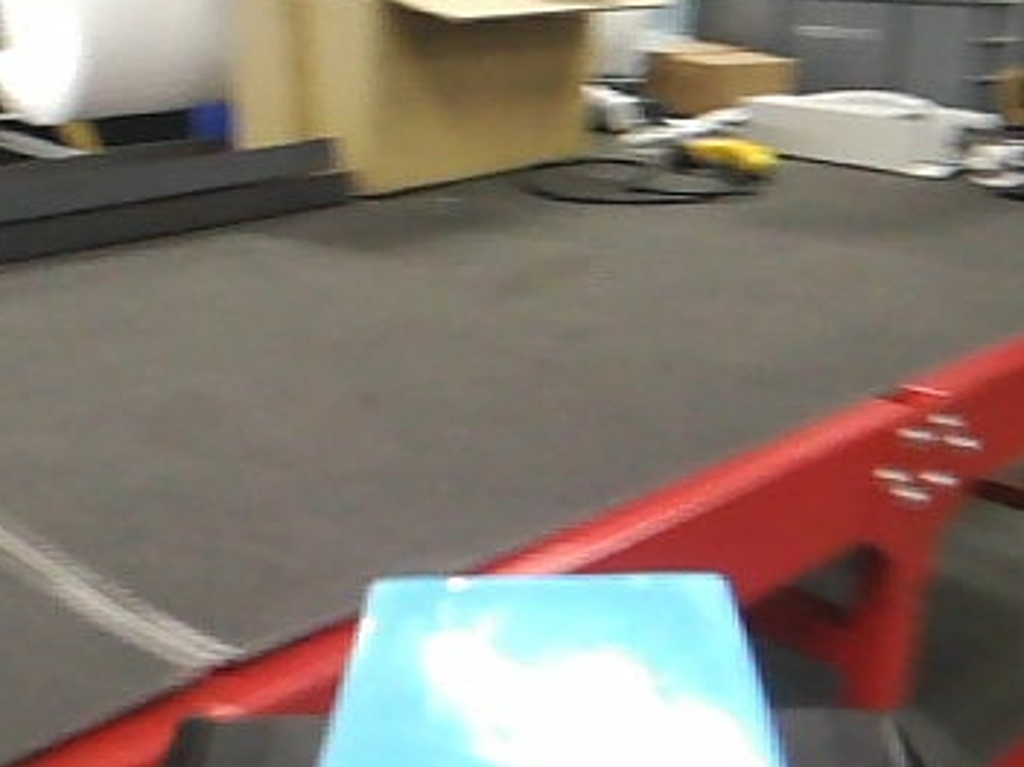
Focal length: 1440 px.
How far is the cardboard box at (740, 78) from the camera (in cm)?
225.4
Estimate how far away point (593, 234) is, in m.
1.589
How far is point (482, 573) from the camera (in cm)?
84.5
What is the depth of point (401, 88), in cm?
170.6
